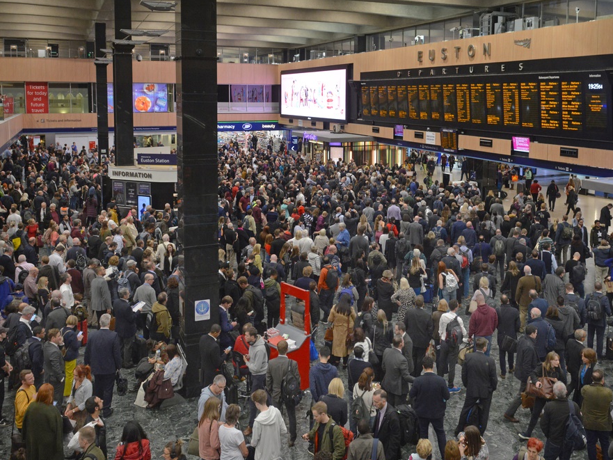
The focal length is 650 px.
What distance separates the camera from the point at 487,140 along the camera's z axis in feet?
66.5

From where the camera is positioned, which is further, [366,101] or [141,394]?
[366,101]

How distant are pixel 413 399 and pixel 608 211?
38.7 ft

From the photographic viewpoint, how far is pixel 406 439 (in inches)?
276

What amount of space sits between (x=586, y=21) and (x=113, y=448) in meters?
16.5

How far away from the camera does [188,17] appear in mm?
9610

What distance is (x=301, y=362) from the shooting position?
954cm

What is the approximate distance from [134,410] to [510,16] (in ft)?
62.0

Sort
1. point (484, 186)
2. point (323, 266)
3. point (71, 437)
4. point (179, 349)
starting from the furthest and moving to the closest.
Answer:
point (484, 186)
point (323, 266)
point (179, 349)
point (71, 437)

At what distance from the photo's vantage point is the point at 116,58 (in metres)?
21.4

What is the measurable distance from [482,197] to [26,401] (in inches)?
755

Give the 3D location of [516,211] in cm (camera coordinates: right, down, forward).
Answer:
(546, -48, 1668)

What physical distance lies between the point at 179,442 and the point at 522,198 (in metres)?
17.1

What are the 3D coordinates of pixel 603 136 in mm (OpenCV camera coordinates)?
(7256, -2290, 15507)

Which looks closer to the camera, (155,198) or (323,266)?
(323,266)

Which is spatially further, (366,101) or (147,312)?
(366,101)

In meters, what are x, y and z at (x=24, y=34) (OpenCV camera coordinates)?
(-16.27, -11.33, 38.60)

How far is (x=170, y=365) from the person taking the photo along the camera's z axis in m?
9.00

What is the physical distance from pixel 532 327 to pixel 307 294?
338cm

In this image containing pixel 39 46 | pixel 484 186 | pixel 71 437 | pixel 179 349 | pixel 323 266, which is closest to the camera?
pixel 71 437

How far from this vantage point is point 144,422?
8989mm

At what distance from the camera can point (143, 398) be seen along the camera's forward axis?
30.4 ft

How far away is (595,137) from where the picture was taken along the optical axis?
51.7ft
